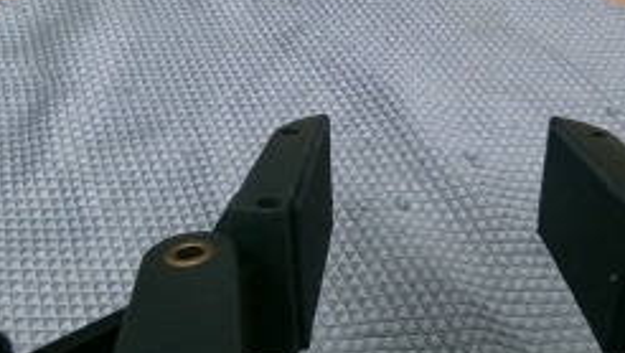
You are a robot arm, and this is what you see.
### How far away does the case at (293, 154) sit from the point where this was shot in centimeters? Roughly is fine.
I don't see any case in this image.

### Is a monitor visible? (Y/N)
N

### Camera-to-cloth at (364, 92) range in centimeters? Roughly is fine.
17 cm

